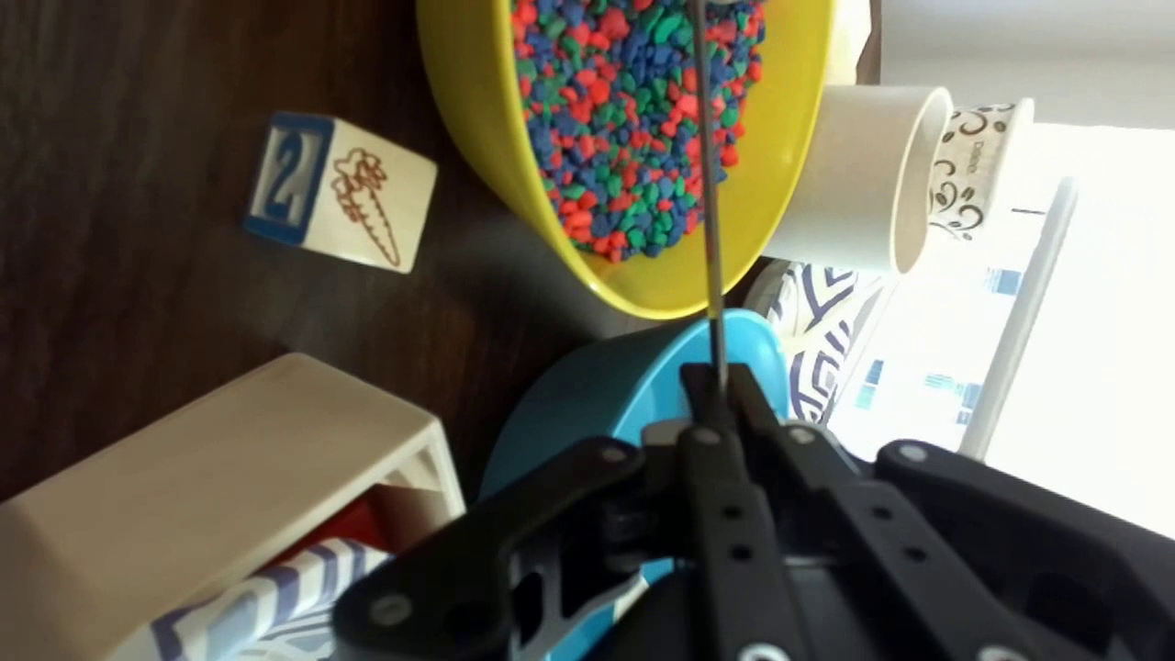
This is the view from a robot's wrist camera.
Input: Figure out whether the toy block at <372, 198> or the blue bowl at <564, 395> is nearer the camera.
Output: In this photo, of the blue bowl at <564, 395> and the toy block at <372, 198>, the one closer to the camera is the toy block.
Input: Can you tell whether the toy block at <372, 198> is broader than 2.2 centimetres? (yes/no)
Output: Yes.
